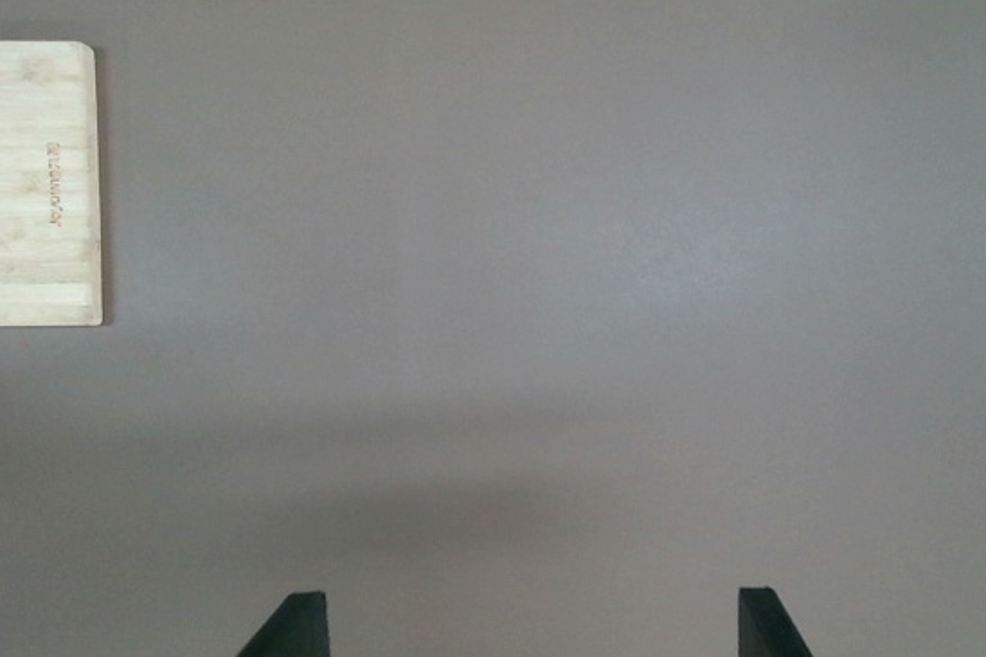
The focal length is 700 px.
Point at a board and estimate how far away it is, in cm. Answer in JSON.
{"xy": [49, 164], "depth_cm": 58.3}
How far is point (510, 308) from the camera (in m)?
0.61
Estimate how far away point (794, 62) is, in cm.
59.7
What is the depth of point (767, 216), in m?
0.60
